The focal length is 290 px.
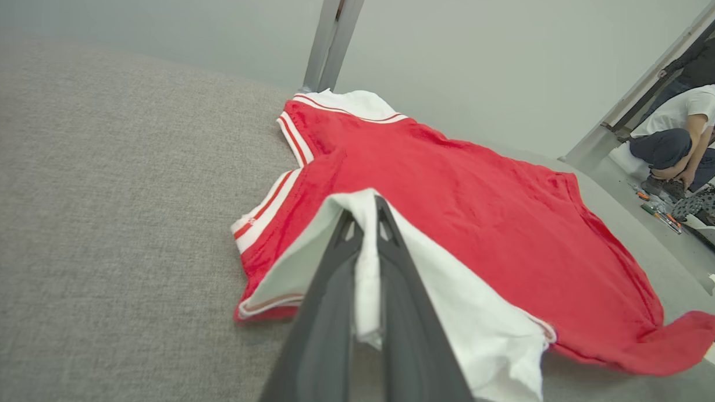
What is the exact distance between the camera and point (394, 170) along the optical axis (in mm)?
294

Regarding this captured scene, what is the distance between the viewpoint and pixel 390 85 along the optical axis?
716 millimetres

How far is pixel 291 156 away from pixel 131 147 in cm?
11.8

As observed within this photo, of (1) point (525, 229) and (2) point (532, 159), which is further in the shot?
(2) point (532, 159)

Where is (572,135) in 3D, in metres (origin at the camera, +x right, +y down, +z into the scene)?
(0.785, -0.238, 1.011)

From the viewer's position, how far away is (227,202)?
0.645ft

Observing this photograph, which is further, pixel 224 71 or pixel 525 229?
pixel 224 71

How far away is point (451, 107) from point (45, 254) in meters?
0.848

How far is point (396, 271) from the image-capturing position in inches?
2.94

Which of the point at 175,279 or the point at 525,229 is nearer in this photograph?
the point at 175,279

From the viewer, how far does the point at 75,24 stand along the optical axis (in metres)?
0.479

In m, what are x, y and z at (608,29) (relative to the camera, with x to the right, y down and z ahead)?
(0.692, -0.470, 0.730)

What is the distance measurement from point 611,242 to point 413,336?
1.446 feet

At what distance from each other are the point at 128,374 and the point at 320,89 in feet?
2.180

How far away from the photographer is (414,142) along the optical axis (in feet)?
1.152

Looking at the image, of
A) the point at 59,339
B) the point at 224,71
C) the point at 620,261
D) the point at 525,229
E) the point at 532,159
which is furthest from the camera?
the point at 224,71

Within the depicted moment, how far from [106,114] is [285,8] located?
46.2 centimetres

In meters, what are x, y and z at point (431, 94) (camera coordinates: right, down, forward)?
(0.203, -0.291, 0.761)

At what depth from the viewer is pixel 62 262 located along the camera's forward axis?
138 millimetres

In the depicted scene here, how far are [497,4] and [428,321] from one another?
2.630 ft

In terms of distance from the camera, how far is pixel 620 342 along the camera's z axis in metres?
0.245

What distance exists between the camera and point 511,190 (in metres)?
0.356

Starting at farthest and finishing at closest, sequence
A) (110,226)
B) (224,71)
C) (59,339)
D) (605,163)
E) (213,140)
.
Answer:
(605,163) > (224,71) > (213,140) > (110,226) > (59,339)
